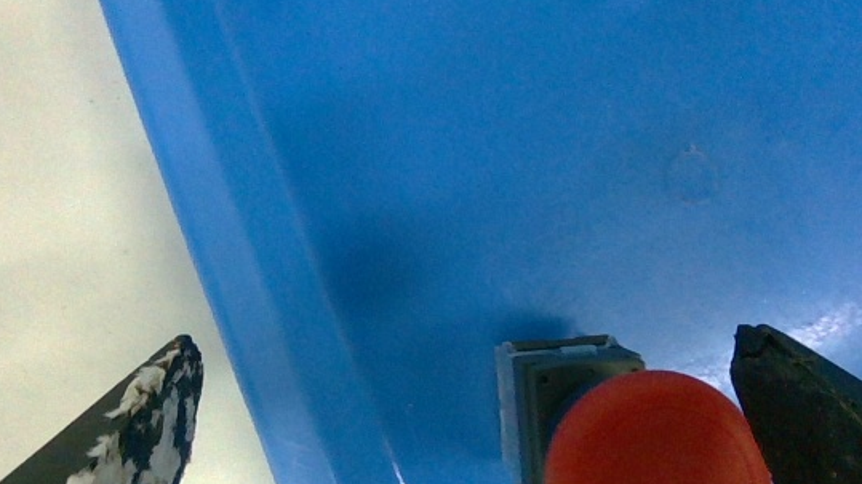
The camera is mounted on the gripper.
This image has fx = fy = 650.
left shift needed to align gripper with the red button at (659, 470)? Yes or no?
No

